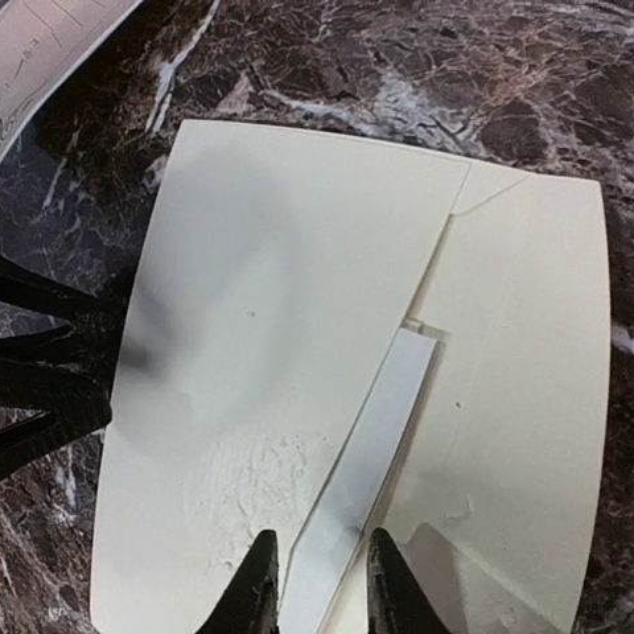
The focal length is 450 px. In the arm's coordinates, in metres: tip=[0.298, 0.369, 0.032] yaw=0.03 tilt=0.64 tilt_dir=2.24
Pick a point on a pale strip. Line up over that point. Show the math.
Pale strip: pixel (365, 451)
Spot straight below the gripper: (347, 524)
Error right in the picture ≈ 0.005 m
Error up in the picture ≈ 0.020 m
Picture right, in the arm's axes = (cos(yaw), sin(yaw)) = (cos(0.03), sin(0.03)) = (1.000, 0.030)
Picture up, in the arm's axes = (-sin(yaw), cos(yaw)) = (-0.030, 1.000)
Move = error right × picture right + error up × picture up = 0.005 × (1.000, 0.030) + 0.020 × (-0.030, 1.000) = (0.004, 0.020) m
New position = tip + move = (0.298, 0.369) + (0.004, 0.020) = (0.302, 0.389) m
Distance to move = √(0.004² + 0.020²) = 0.02040 m
Already lined up (within 0.02 m)? 0.02040 ≥ 0.02, so no
